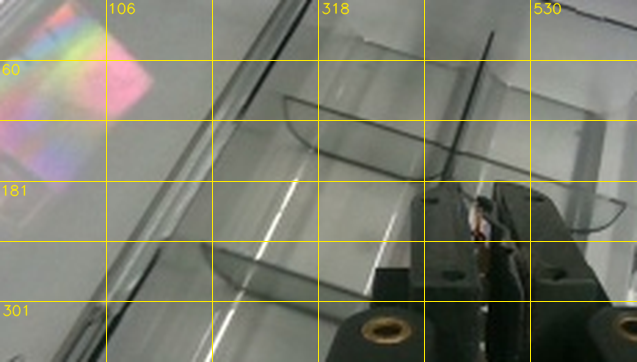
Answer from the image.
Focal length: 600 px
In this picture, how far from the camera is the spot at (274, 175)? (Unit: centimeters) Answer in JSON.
{"answer_cm": 22.0}
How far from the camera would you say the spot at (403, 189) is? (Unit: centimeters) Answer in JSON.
{"answer_cm": 21.5}
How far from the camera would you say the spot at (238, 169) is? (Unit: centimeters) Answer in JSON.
{"answer_cm": 19.4}
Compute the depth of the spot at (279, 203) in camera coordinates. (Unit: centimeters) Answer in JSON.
{"answer_cm": 21.3}
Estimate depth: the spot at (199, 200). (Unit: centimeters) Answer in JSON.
{"answer_cm": 17.0}
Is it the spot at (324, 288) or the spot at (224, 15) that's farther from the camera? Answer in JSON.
{"answer": "spot at (224, 15)"}
